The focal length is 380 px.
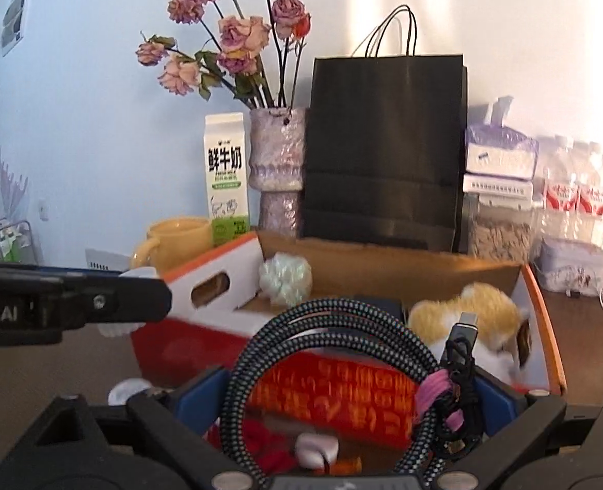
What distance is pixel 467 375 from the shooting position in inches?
4.43

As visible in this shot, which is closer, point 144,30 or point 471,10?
point 471,10

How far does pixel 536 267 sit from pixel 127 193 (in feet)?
3.47

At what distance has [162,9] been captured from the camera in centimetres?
84.7

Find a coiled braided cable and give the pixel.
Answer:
[325, 341]

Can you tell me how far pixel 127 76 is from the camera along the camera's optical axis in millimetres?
959

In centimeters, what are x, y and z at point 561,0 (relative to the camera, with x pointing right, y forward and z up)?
(42.2, 44.5, 43.9)

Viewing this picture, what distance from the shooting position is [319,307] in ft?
0.47

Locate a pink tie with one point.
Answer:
[436, 395]

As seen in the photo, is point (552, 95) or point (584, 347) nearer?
point (584, 347)

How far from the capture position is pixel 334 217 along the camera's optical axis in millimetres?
640

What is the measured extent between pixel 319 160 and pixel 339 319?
51.8cm

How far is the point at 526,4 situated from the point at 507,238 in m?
0.42

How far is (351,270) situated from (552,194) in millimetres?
356

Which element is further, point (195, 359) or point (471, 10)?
point (471, 10)

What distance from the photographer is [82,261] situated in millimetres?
1307

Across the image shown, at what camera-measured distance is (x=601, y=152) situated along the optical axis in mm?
471

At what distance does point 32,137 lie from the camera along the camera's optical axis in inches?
52.90

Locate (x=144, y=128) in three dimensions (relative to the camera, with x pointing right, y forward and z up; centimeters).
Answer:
(-43.5, 96.7, 32.4)
